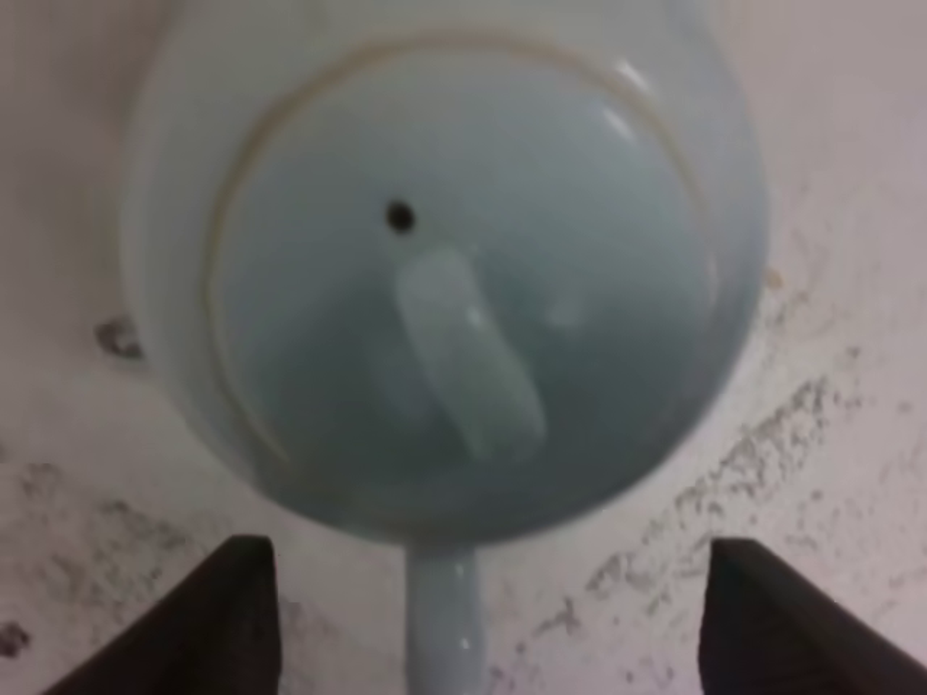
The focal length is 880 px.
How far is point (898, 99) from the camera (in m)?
0.157
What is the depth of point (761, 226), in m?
0.161
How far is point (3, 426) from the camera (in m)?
0.160
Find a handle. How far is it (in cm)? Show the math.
Position in the image: (445, 643)
Edge pixels: (407, 621), (481, 621)
Span in the image = 481 − 407 = 74 px
Physical span ≈ 1.6 cm
Depth = focal length × physical span / span in the image = 880 × 1.6 / 74 = 19.0 cm
